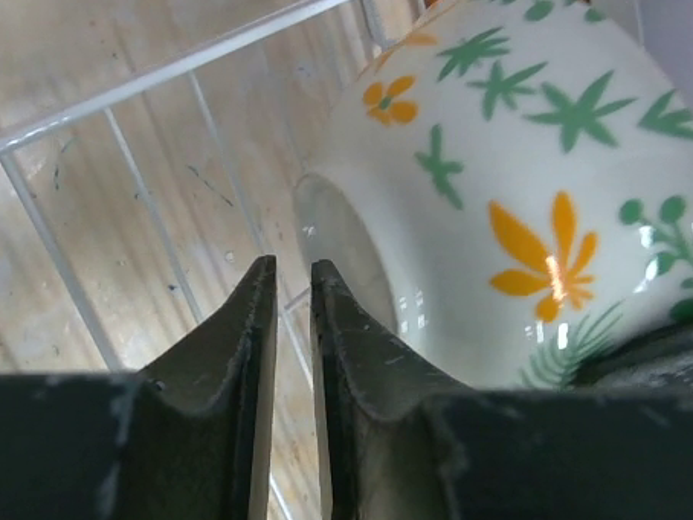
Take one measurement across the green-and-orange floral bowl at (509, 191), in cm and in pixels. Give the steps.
Physical size: about 8.5 cm
Edge pixels: (372, 63), (669, 323)
Size in pixels = sqrt((669 - 372)^2 + (323 - 63)^2) = 395 px
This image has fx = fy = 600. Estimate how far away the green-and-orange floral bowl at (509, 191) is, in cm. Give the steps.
Depth = focal length * physical size / size in pixels = 600 * 8.5 / 395 = 12.9 cm
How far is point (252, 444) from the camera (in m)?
0.08
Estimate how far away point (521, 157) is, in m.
0.12
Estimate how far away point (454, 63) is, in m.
0.13
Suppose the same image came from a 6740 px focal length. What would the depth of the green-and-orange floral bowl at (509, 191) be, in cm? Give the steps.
Depth = focal length * physical size / size in pixels = 6740 * 8.5 / 395 = 145.0 cm
